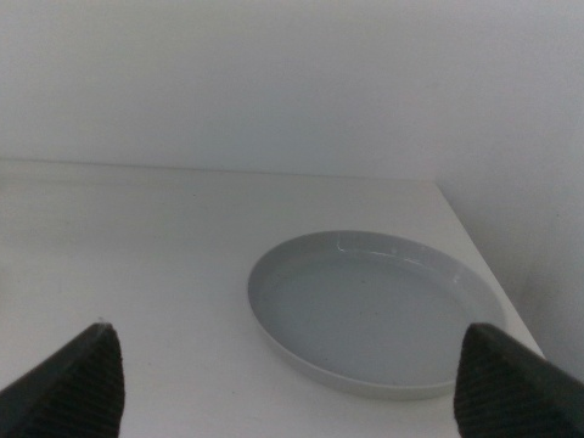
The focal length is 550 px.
What depth does the camera see the surface at 531,276 at?
[1] 104.6in [2] 27.5in [3] 53.6in
2
How far is the grey bowl at pixel 371,303 away from the surface at 409,79?
[1] 11.1in [2] 5.5in
1
Tell me: the surface at 531,265 or the grey bowl at pixel 371,303, which is nearer the camera?
[1] the grey bowl at pixel 371,303 [2] the surface at 531,265
1
